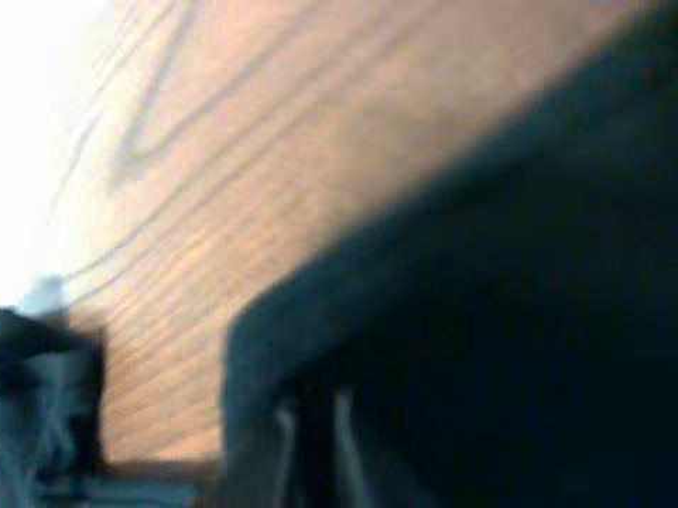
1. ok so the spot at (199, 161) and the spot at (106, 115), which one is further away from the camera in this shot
The spot at (106, 115)
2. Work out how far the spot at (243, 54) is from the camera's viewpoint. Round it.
6 inches
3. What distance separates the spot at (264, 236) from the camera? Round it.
5 inches
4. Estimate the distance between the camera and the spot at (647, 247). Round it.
3 inches
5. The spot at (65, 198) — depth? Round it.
9 inches
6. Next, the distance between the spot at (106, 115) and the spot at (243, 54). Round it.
4 inches
